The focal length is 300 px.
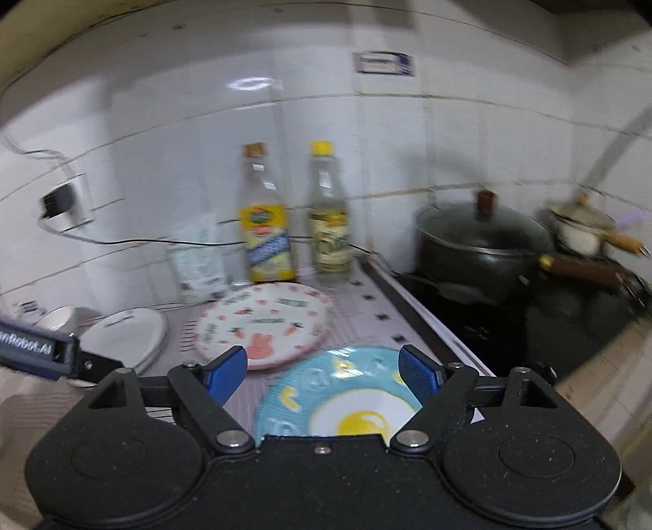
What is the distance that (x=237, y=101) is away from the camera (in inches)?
16.65

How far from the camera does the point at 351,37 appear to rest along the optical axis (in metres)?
0.410

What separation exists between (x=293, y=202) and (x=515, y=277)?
15.23 inches

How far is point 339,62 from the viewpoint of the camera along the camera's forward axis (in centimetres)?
42.9

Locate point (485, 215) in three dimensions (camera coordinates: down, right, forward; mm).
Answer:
(-100, 266, 424)

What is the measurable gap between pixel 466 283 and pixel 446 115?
1.203 ft

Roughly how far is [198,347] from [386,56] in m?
0.581

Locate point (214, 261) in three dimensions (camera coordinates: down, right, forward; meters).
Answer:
(-0.026, -0.182, 0.483)

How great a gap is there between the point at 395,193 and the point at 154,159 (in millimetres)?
456

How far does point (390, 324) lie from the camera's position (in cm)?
40.4

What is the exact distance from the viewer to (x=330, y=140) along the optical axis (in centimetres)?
49.1

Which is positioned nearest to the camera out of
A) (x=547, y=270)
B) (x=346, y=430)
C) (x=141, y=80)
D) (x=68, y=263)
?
(x=346, y=430)

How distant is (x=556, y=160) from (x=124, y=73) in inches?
41.86

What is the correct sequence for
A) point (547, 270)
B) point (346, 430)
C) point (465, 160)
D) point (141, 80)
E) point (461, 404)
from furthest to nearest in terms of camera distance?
point (465, 160), point (141, 80), point (547, 270), point (346, 430), point (461, 404)

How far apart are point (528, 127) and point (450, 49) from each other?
0.983 ft

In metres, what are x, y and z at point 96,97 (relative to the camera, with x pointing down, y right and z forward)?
(-0.313, -0.393, 0.335)

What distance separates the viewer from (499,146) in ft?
1.859

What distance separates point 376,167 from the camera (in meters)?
0.533

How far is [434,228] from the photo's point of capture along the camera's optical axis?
1.445 feet

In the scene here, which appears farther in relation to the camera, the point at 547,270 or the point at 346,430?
the point at 547,270

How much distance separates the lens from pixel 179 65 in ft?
1.194

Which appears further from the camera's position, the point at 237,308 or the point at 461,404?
the point at 237,308

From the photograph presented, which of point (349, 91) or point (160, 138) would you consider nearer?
point (160, 138)
